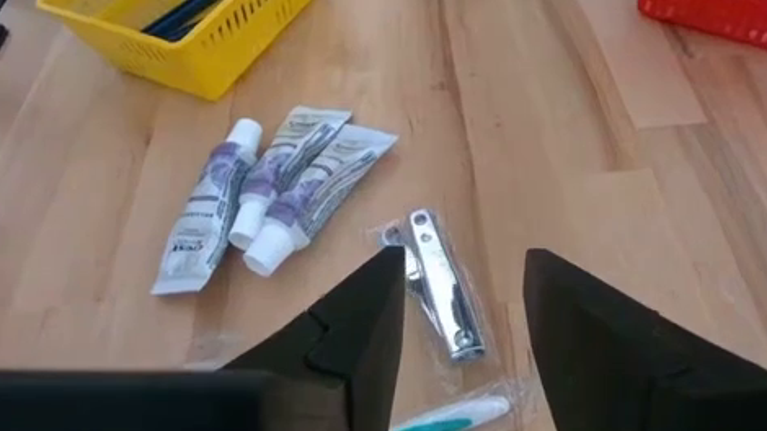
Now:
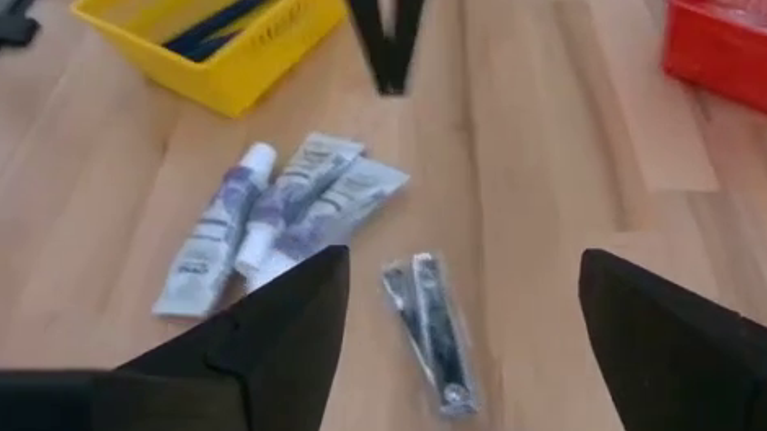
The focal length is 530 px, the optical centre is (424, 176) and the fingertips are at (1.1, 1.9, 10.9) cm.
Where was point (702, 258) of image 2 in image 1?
[696, 187]
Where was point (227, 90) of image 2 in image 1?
[206, 72]
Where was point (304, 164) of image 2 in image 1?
[291, 134]
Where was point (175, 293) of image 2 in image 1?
[172, 272]
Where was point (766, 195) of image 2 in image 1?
[754, 121]
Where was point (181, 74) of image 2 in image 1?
[158, 58]
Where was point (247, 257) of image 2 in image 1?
[241, 228]
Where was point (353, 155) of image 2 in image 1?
[340, 123]
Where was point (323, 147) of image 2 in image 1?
[309, 118]
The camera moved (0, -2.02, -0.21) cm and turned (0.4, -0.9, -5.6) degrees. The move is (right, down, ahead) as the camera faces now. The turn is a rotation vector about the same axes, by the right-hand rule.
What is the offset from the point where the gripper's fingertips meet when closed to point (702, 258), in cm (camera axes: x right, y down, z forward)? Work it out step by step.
In image 1: (696, 187)
Lens distortion: small
Corrected for the turn = (696, 187) rotated by (-0.4, 0.9, 5.6) degrees = (704, 218)
Parallax in y = 218 - 258 = -40 px
Pixels from centre = 218 - 176 = 42 px
Depth = (focal length * move down - pixels from centre * move ahead) / parallax = (530 * (-2.02) - 42 * (-0.21)) / (-40) = (-1070.6 - (-8.82)) / (-40) = -1061.78 / (-40) = 26.5 cm
Right of the camera = (x - centre x) * depth / focal length = (702 - 424) * 26.5 / 530 = 13.9 cm
Down from the camera = (y - centre y) * depth / focal length = (258 - 176) * 26.5 / 530 = 4.1 cm
From the fingertips = (right, down, depth) - fingertips = (13.9, 4.1, 26.5) - (1.1, 1.9, 10.9) = (12.8, 2.2, 15.6) cm
Between the fingers? no
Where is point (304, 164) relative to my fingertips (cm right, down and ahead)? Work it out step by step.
In image 1: (291, 134)
Lens distortion: small
Corrected for the turn = (291, 134) rotated by (-0.4, 0.9, 5.6) degrees = (304, 126)
Parallax in y = 126 - 164 = -38 px
Pixels from centre = 126 - 176 = -50 px
Depth = (focal length * move down - pixels from centre * move ahead) / parallax = (530 * (-2.02) - (-50) * (-0.21)) / (-38) = (-1070.6 - 10.5) / (-38) = -1081.1 / (-38) = 28.4 cm
Right of the camera = (x - centre x) * depth / focal length = (304 - 424) * 28.4 / 530 = -6.4 cm
Down from the camera = (y - centre y) * depth / focal length = (164 - 176) * 28.4 / 530 = -0.6 cm
From the fingertips = (right, down, depth) - fingertips = (-6.4, -0.6, 28.4) - (1.1, 1.9, 10.9) = (-7.5, -2.5, 17.5) cm
Between the fingers? no
